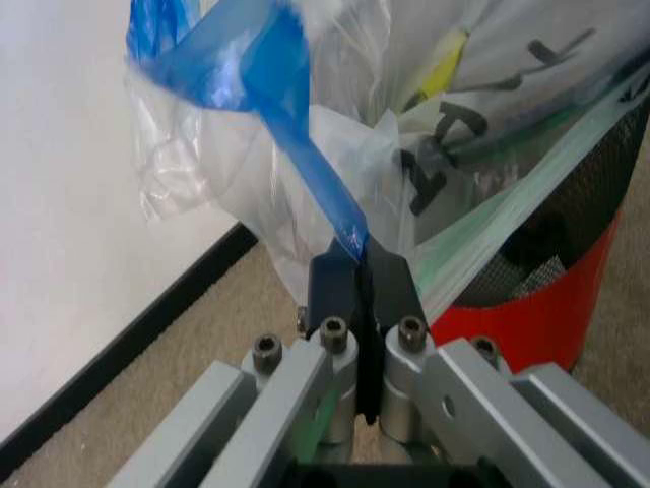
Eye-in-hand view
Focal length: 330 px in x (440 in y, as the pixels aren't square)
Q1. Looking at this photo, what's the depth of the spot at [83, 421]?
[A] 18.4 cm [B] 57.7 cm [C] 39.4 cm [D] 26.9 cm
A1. B

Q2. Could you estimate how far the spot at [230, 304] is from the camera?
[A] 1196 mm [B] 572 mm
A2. B

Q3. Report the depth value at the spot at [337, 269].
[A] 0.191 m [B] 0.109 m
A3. B

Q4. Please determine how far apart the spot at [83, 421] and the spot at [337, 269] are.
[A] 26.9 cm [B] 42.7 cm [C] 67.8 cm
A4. C

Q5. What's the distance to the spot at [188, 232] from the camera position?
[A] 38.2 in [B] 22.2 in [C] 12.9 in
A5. B

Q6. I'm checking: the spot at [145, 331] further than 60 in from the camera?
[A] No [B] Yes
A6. A

